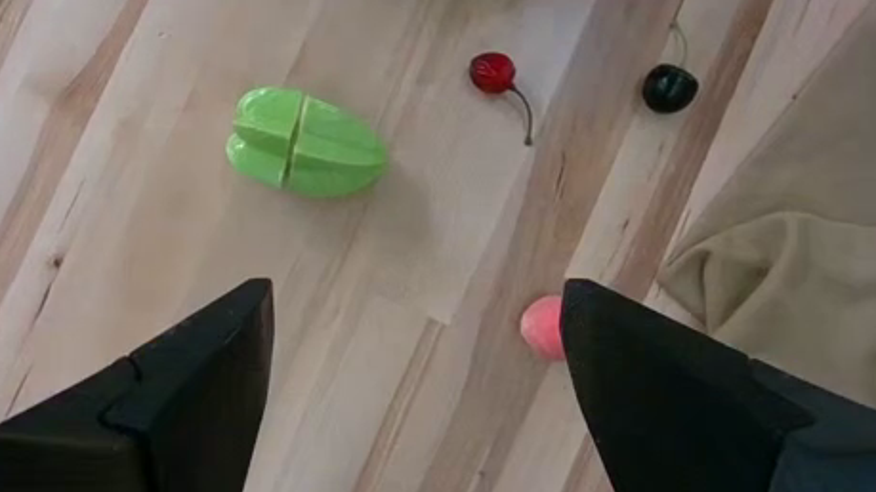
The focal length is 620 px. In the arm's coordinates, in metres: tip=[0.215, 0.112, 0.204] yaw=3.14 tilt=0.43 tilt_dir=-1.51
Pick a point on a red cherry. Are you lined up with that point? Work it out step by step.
Red cherry: pixel (491, 71)
Going straight down, the gripper lands at: (408, 274)
Offset right in the picture ≈ 0.043 m
Offset up in the picture ≈ 0.103 m
Picture right, in the arm's axes = (cos(yaw), sin(yaw)) = (cos(3.14), sin(3.14)) = (-1.000, 0.002)
Picture up, in the arm's axes = (-sin(yaw), cos(yaw)) = (-0.002, -1.000)
Move = offset right × picture right + offset up × picture up = 0.043 × (-1.000, 0.002) + 0.103 × (-0.002, -1.000) = (-0.043, -0.103) m
Target = tip + move = (0.215, 0.112) + (-0.043, -0.103) = (0.172, 0.009) m
Length of the move = √((-0.043)² + (-0.103)²) = 0.112 m
Lined up (within 0.02 m)? 0.112 ≥ 0.02, so no
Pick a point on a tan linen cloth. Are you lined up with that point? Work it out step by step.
Tan linen cloth: pixel (821, 271)
Going straight down, the gripper lands at: (408, 274)
Offset right in the picture ≈ 0.207 m
Offset up in the picture ≈ 0.000 m
Picture right, in the arm's axes = (cos(yaw), sin(yaw)) = (cos(3.14), sin(3.14)) = (-1.000, 0.002)
Picture up, in the arm's axes = (-sin(yaw), cos(yaw)) = (-0.002, -1.000)
Move = offset right × picture right + offset up × picture up = 0.207 × (-1.000, 0.002) + 0.000 × (-0.002, -1.000) = (-0.207, 0.000) m
Target = tip + move = (0.215, 0.112) + (-0.207, 0.000) = (0.008, 0.112) m
Length of the move = √((-0.207)² + 0.000²) = 0.207 m
Lined up (within 0.02 m)? 0.207 ≥ 0.02, so no
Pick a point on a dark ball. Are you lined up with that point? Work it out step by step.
Dark ball: pixel (668, 90)
Going straight down, the gripper lands at: (408, 274)
Offset right in the picture ≈ 0.133 m
Offset up in the picture ≈ 0.092 m
Picture right, in the arm's axes = (cos(yaw), sin(yaw)) = (cos(3.14), sin(3.14)) = (-1.000, 0.002)
Picture up, in the arm's axes = (-sin(yaw), cos(yaw)) = (-0.002, -1.000)
Move = offset right × picture right + offset up × picture up = 0.133 × (-1.000, 0.002) + 0.092 × (-0.002, -1.000) = (-0.133, -0.092) m
Target = tip + move = (0.215, 0.112) + (-0.133, -0.092) = (0.082, 0.020) m
Length of the move = √((-0.133)² + (-0.092)²) = 0.162 m
Lined up (within 0.02 m)? 0.162 ≥ 0.02, so no
